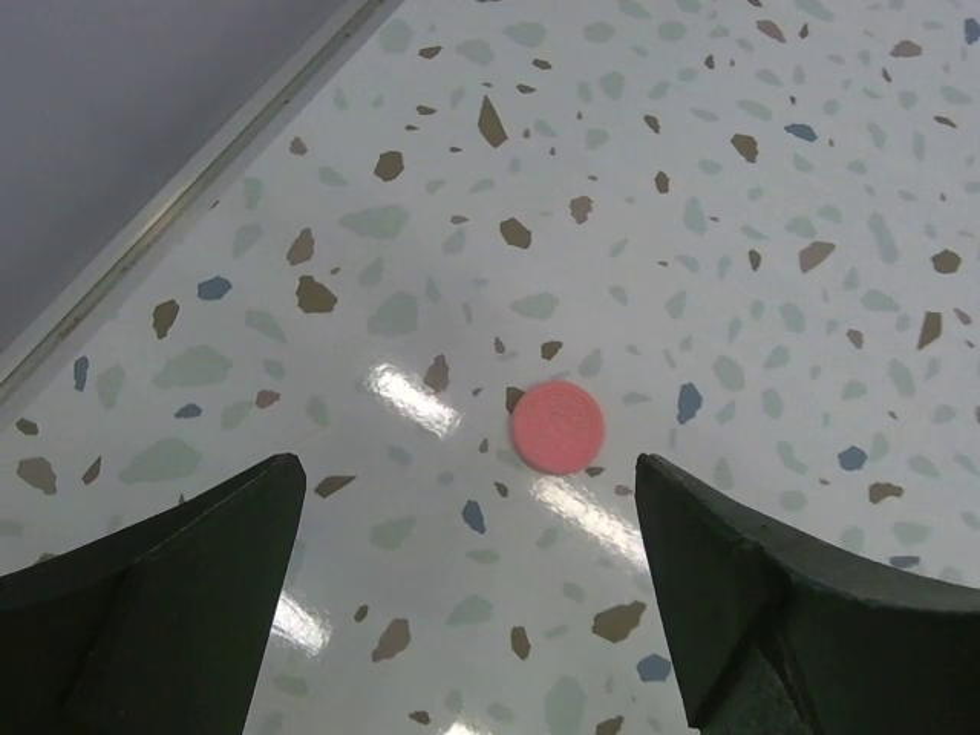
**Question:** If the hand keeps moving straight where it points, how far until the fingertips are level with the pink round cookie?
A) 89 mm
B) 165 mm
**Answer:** A)

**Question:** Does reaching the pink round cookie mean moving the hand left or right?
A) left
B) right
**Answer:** B)

